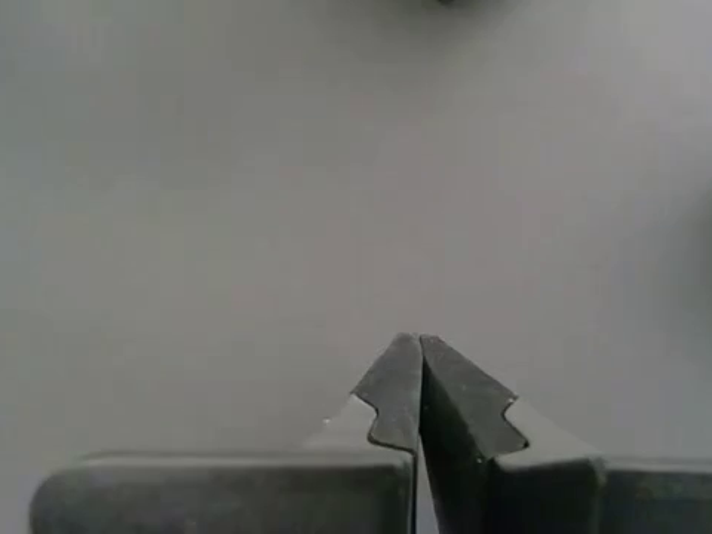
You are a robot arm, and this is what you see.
what's the real distance the spot at pixel x=8, y=254 to the spot at pixel x=438, y=396
0.203m
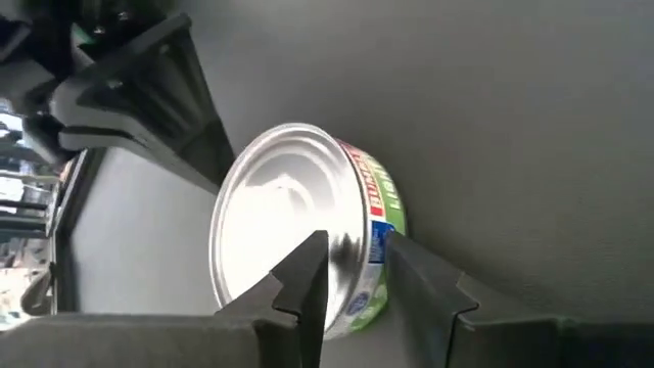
what's the real distance the spot at pixel x=17, y=265 to the spot at pixel x=579, y=175
4.805m
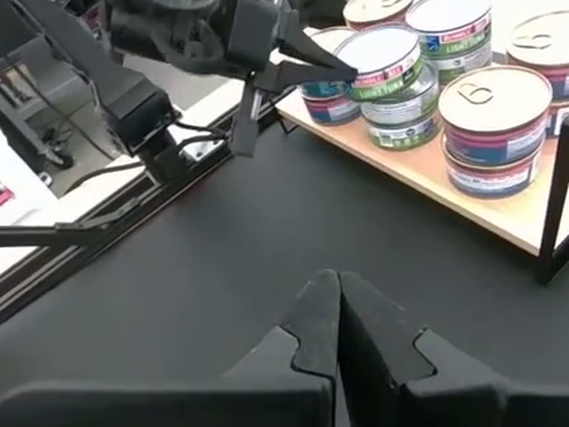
what's the real distance the spot at pixel x=443, y=227 to the spot at pixel x=131, y=161
0.502m
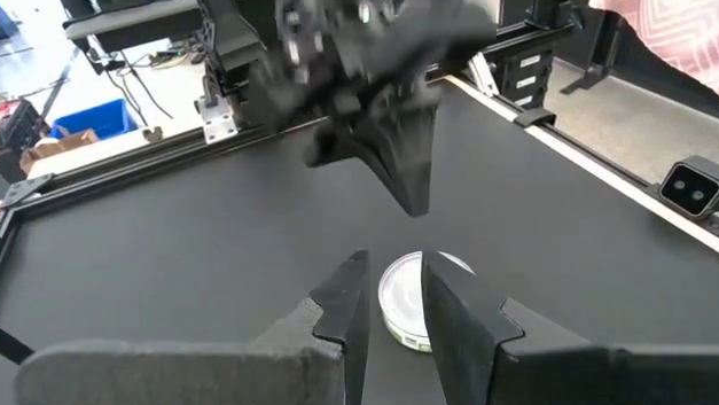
what's the real distance the spot at pixel x=256, y=199 to the spot at pixel x=555, y=101
2.219m
